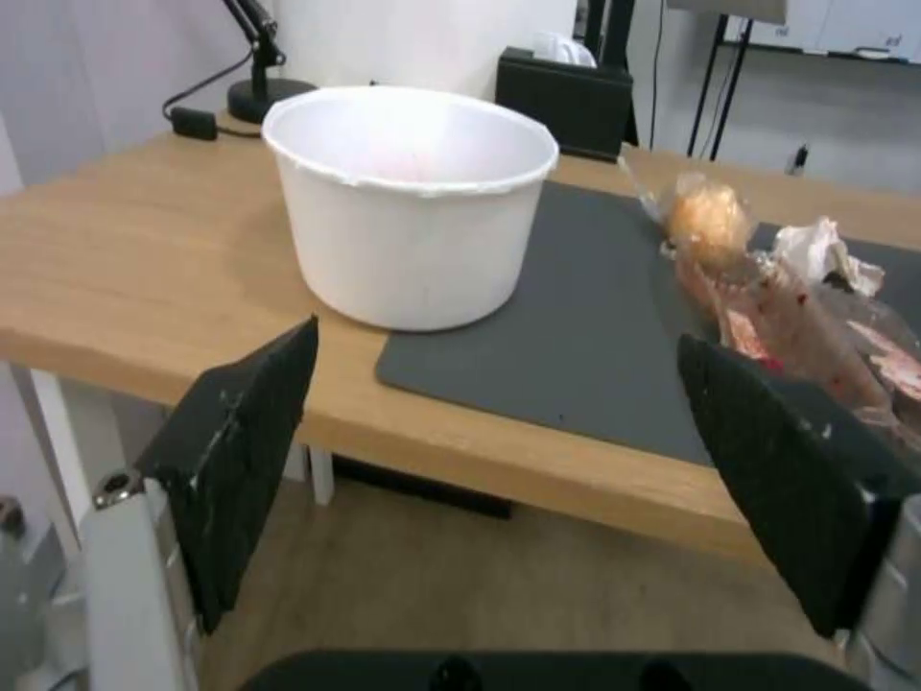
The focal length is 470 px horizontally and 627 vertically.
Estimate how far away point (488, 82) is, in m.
0.827
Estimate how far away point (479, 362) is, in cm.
33.6
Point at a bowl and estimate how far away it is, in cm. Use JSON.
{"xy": [413, 205], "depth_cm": 30.0}
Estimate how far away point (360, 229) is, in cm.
31.8
